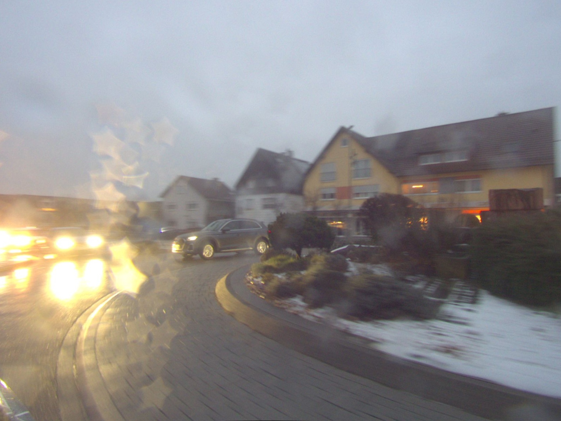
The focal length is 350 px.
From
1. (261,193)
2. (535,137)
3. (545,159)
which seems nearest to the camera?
(545,159)

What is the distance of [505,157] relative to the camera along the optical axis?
99.1 feet

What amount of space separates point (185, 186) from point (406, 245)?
5228cm

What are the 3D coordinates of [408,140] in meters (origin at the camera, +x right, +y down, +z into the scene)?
(14.34, -7.59, 39.63)

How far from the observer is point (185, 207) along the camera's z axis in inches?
2194

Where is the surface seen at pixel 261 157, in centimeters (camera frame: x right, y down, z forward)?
(-270, -710, 4846)

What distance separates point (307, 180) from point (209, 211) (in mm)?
18394

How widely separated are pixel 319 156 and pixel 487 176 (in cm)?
1697

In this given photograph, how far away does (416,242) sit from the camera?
22.2 feet

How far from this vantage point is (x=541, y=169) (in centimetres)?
2851

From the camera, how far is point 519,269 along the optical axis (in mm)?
5016

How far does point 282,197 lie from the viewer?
152ft

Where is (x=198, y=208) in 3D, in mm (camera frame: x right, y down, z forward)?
(-12801, -338, 54185)

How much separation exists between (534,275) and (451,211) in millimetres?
2192

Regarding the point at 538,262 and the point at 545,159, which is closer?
the point at 538,262

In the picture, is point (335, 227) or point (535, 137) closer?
point (335, 227)

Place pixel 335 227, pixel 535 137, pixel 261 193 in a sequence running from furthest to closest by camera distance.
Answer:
pixel 261 193, pixel 535 137, pixel 335 227

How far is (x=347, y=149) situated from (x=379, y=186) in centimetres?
559

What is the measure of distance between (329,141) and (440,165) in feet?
39.4

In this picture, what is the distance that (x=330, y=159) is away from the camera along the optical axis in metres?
40.5

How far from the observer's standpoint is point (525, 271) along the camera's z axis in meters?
4.92

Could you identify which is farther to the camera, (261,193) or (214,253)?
(261,193)

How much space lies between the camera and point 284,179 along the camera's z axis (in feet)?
154
